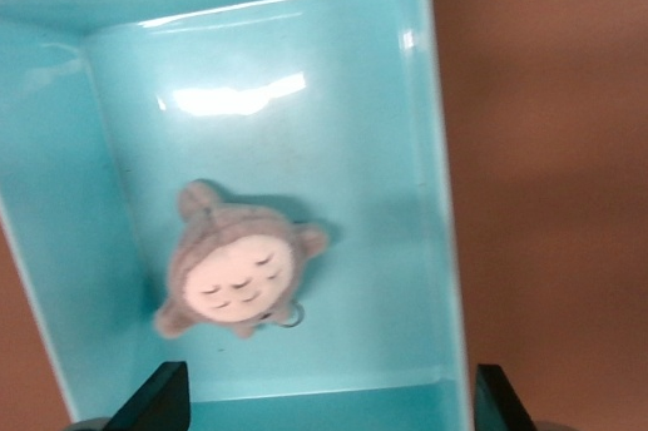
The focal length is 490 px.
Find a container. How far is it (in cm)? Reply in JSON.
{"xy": [444, 216], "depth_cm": 24.7}
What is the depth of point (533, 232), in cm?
34.7
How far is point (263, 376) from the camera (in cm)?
39.4
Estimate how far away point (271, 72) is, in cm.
32.7
